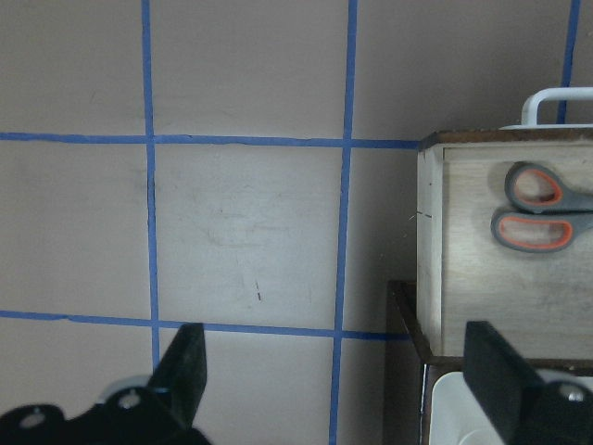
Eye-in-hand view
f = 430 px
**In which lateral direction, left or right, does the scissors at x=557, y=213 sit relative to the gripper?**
Right.

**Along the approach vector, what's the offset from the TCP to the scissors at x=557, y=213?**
23.6 centimetres.

